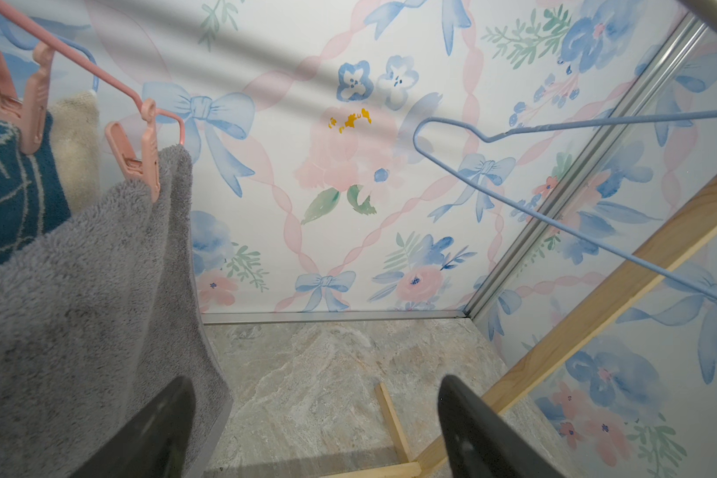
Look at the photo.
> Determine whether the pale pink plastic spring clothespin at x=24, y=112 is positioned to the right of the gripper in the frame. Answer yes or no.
No
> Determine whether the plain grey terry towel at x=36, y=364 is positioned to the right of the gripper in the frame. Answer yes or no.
No
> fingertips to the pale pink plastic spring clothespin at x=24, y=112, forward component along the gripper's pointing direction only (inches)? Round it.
5
